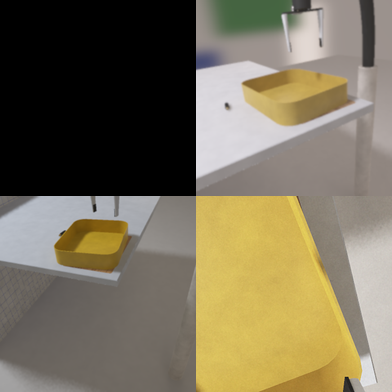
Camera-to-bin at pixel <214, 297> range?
approximately 28.7 cm
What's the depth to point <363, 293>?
approximately 128.9 cm
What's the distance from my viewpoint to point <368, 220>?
approximately 115.7 cm
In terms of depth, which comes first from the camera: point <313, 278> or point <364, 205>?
point <313, 278>
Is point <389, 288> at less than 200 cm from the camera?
yes
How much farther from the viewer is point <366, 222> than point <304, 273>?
approximately 87.1 cm
